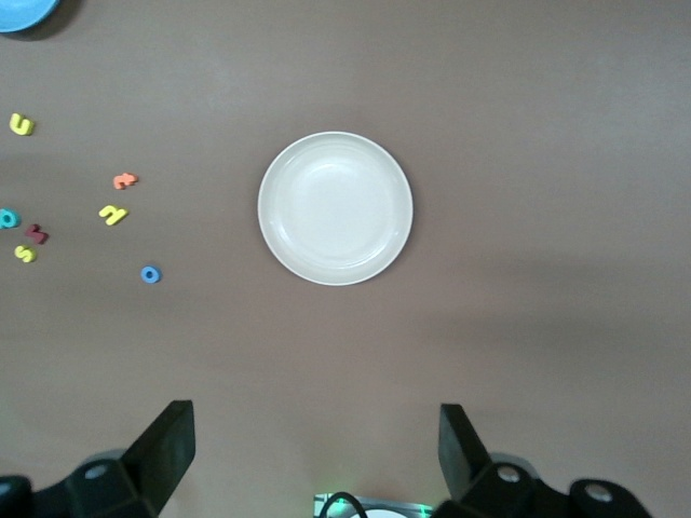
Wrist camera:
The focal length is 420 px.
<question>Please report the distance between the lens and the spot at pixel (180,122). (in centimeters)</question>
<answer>About 54.9 cm</answer>
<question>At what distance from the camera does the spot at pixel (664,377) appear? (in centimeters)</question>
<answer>About 58.2 cm</answer>
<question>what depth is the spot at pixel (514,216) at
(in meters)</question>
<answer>About 0.545 m</answer>
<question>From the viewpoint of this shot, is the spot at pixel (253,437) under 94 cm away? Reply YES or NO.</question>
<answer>YES</answer>
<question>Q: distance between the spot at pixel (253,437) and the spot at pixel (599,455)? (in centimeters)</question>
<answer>About 53.2 cm</answer>
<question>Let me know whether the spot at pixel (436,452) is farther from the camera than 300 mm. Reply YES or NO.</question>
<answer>YES</answer>
